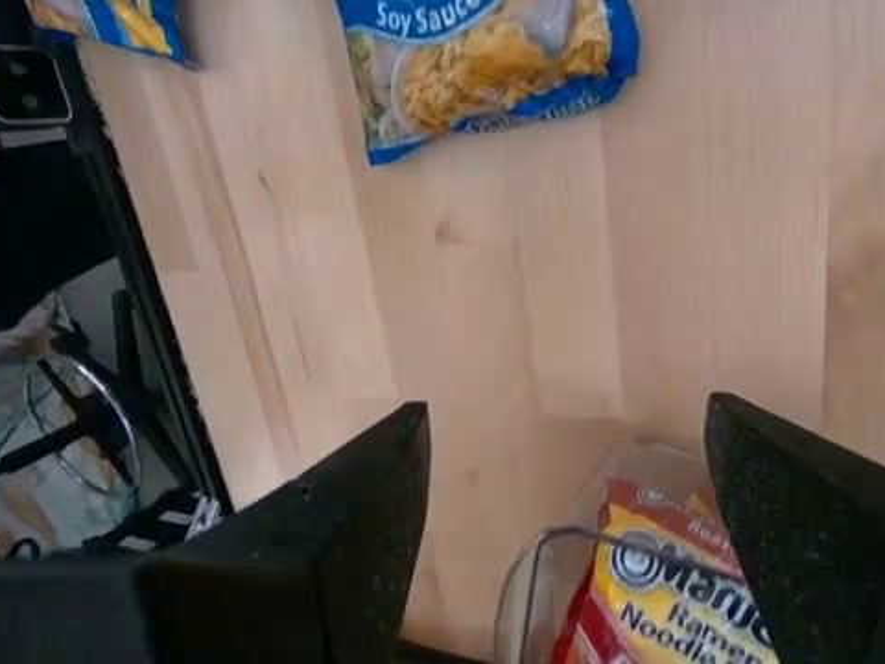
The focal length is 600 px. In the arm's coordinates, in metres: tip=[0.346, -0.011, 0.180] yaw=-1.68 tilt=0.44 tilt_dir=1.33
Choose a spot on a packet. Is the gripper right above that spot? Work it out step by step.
Packet: at (469, 65)
Where the gripper would land: (705, 259)
Offset right in the picture: about -0.098 m
Offset up in the picture: about 0.082 m
Picture right, in the arm's axes = (cos(yaw), sin(yaw)) = (cos(-1.68), sin(-1.68)) = (-0.109, -0.994)
Picture up, in the arm's axes = (-sin(yaw), cos(yaw)) = (0.994, -0.109)
Move = offset right * picture right + offset up * picture up = -0.098 * (-0.109, -0.994) + 0.082 * (0.994, -0.109) = (0.092, 0.088) m
Goal = tip + move = (0.346, -0.011) + (0.092, 0.088) = (0.438, 0.077) m
Distance to move = sqrt(0.092^2 + 0.088^2) = 0.127 m
Lined up (within 0.02 m)? 0.127 >= 0.02, so no
